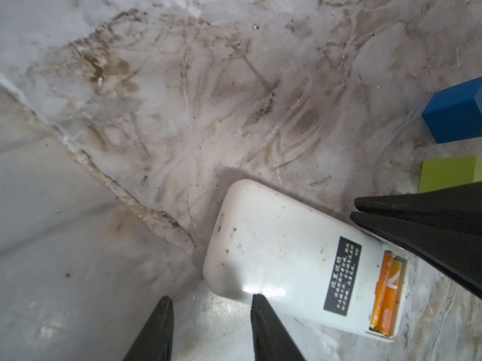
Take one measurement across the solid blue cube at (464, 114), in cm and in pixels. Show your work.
True span ≈ 3.9 cm
Edge pixels: (454, 85), (472, 137)
Span in the image = √((472 - 454)² + (137 - 85)²) = 55 px
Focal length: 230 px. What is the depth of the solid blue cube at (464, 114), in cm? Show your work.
Depth = focal length × true span / span in the image = 230 × 3.9 / 55 = 16.3 cm
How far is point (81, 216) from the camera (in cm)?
10.1
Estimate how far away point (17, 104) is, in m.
0.095
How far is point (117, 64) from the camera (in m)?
0.108
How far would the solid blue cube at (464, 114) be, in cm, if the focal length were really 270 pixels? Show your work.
Depth = focal length × true span / span in the image = 270 × 3.9 / 55 = 19.1 cm
